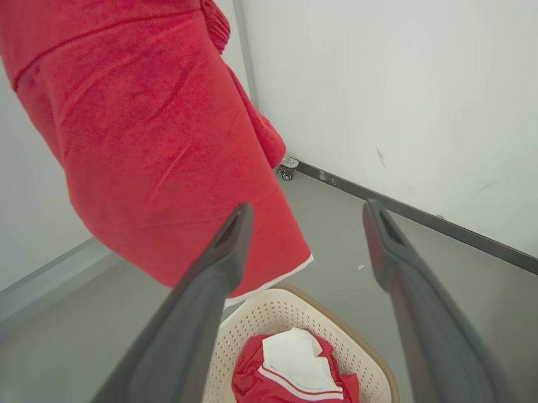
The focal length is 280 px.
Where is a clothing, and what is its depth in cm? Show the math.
Position in the image: (287, 373)
Endpoints: (235, 365), (337, 365)
Apparent size = 337 − 235 = 102 px
True size ≈ 18.9 cm
Depth = focal length × true size ÷ apparent size = 280 × 18.9 ÷ 102 = 51.9 cm
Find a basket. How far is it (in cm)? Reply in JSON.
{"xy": [282, 309], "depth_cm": 53.7}
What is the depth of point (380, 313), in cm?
62.4
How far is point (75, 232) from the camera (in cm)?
77.6
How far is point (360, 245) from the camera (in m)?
0.78
